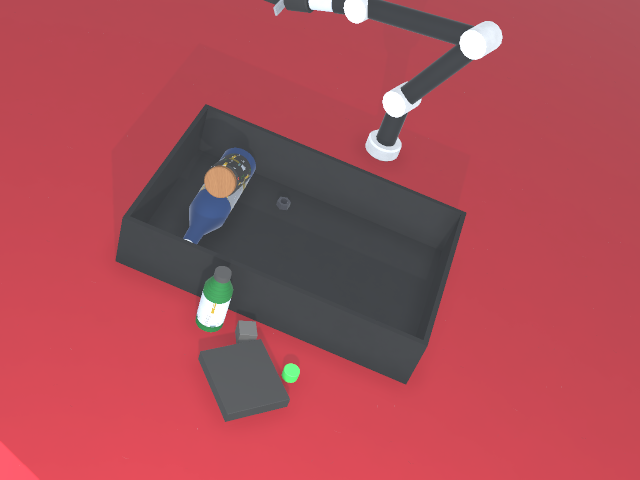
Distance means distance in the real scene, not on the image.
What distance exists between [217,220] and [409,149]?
620 millimetres

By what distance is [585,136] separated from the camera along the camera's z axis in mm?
2527

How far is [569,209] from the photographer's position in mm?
2284

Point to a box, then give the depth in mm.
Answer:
[243,379], 1651 mm

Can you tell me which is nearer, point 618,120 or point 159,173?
point 159,173

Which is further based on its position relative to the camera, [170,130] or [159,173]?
[170,130]

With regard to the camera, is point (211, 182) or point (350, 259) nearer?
point (211, 182)

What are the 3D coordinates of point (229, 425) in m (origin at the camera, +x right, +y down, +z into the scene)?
(-0.155, 0.317, 1.607)

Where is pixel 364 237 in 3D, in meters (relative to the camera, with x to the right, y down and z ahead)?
(0.096, -0.005, 2.018)

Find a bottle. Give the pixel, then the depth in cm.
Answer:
(215, 300), 167.2 cm

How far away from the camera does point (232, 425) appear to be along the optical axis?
160.9cm

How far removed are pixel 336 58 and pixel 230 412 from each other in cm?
118.2

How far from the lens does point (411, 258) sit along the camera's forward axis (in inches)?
79.19

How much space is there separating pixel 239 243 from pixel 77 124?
459 mm

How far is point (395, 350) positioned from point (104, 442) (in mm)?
541

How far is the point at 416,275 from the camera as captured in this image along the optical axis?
197.9 centimetres

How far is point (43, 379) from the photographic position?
157.4 centimetres

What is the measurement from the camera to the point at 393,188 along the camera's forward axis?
1.984 meters

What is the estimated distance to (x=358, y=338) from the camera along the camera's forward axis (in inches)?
68.09
